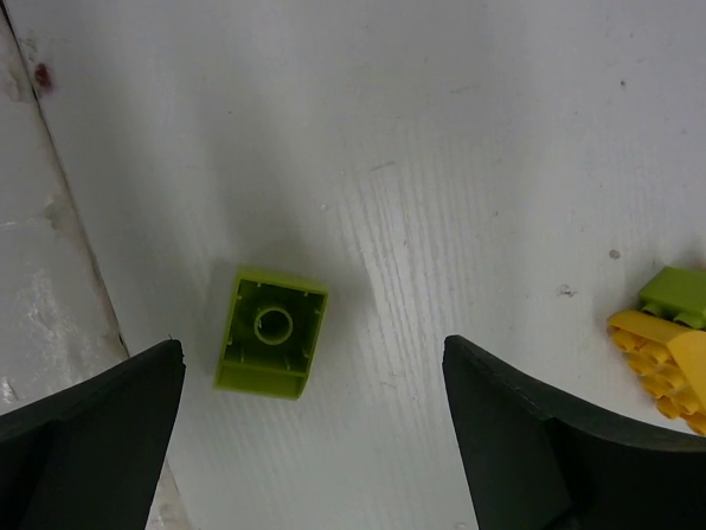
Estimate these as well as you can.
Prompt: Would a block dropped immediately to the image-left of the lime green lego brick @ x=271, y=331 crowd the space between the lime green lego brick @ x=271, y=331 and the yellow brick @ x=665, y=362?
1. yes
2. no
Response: 2. no

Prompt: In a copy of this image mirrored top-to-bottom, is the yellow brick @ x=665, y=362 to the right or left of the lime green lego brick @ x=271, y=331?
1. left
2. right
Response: 2. right

